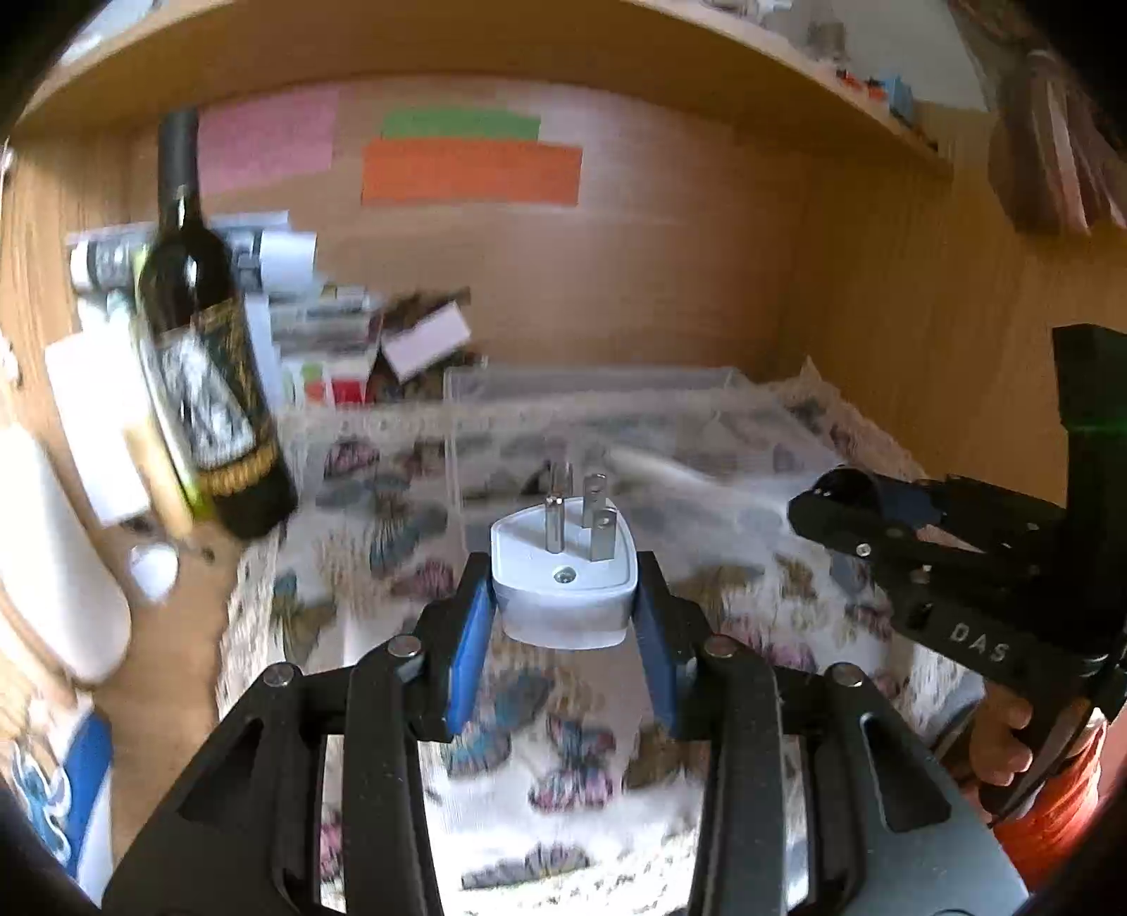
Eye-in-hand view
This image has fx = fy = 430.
**Moving straight from the camera at a steady speed, which of the dark wine bottle @ (x=240, y=430) or the white plug would be reached later?
a: the dark wine bottle
b: the white plug**
a: the dark wine bottle

**Treated as a south-up map, would the white plug lie to the north of the dark wine bottle @ (x=240, y=430)?
a: yes
b: no**
a: yes

**For a viewer looking at a mirror reflection of this photo, which item sits on the left-hand side, the dark wine bottle @ (x=240, y=430) or the white plug?
a: the dark wine bottle
b: the white plug**
b: the white plug

**Which piece, left or right, would the dark wine bottle @ (x=240, y=430) land in if the picture were sliced top to bottom at a point between the white plug and the dark wine bottle @ (x=240, y=430)?
a: left
b: right**
a: left

